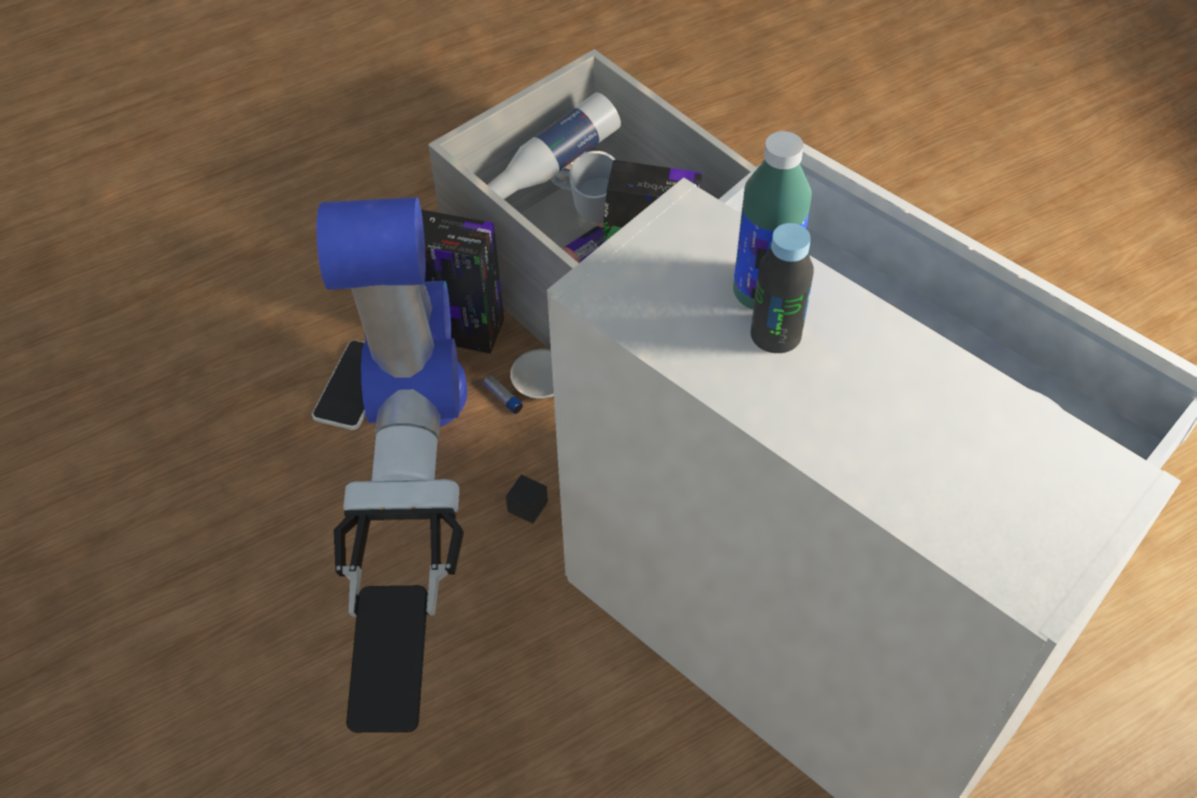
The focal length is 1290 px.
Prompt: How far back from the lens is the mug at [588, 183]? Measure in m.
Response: 1.91 m.

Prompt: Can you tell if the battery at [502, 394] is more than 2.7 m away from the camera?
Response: No.

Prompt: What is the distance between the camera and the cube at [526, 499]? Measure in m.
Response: 1.63 m.

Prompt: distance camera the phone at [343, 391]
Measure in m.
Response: 1.77 m.

